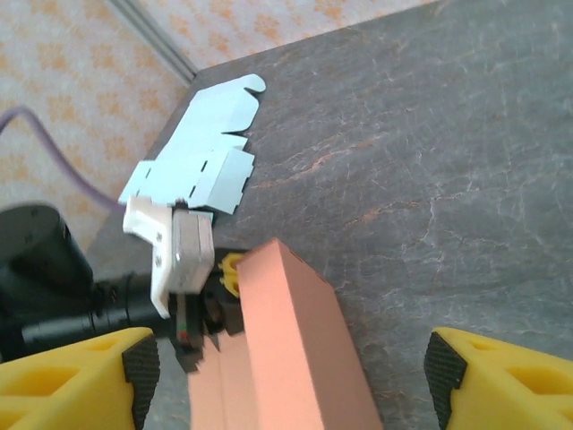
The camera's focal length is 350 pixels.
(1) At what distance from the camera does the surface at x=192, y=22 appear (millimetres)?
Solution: 723 millimetres
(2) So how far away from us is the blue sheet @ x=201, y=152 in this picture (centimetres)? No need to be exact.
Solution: 55 centimetres
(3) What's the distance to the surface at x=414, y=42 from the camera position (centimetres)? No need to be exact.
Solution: 46 centimetres
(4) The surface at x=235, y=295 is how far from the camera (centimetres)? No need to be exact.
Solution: 27 centimetres
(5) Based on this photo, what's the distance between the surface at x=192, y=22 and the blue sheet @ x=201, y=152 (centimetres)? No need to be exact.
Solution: 35 centimetres
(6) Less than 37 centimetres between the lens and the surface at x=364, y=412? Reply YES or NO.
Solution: YES
